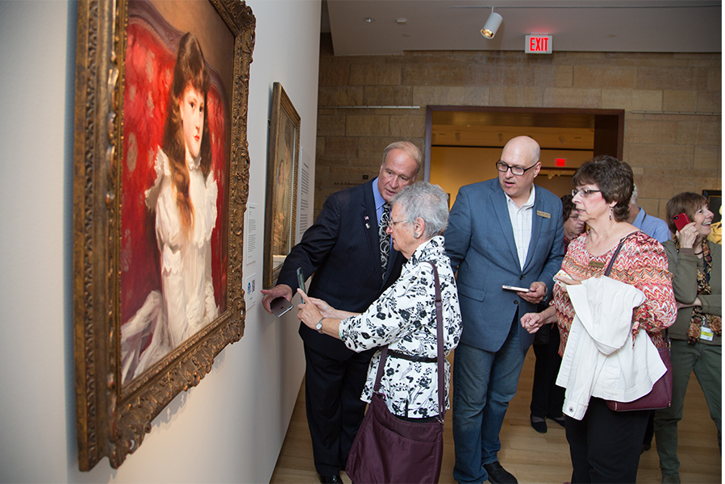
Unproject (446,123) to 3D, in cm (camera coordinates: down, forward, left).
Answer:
(-218, 843, -155)

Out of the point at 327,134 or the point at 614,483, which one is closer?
the point at 614,483

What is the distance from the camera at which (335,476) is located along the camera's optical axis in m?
3.04

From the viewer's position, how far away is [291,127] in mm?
3127

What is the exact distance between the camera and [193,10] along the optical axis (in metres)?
1.30

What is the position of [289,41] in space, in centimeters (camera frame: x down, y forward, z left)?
(-131, 299, 48)

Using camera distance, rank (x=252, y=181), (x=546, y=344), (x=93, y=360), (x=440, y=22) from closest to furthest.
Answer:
(x=93, y=360) → (x=252, y=181) → (x=546, y=344) → (x=440, y=22)

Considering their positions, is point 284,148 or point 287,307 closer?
point 287,307

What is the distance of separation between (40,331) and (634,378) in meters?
2.26

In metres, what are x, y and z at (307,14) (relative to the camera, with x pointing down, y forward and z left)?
(-1.89, 3.80, 0.46)

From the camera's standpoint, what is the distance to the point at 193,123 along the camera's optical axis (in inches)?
51.9

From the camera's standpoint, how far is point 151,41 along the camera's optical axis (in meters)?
1.02

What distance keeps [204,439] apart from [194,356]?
45 cm

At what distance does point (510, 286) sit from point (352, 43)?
551cm

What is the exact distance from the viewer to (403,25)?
21.1ft

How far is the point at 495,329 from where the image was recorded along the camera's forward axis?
9.37 feet

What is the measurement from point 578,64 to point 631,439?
6.60m

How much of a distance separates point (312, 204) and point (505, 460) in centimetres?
304

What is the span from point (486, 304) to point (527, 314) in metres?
0.25

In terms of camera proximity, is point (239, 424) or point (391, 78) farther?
point (391, 78)

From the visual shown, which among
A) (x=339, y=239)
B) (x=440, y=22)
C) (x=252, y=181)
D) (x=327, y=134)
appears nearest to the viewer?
(x=252, y=181)

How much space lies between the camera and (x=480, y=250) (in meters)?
2.90

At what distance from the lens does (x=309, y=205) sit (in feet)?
15.5
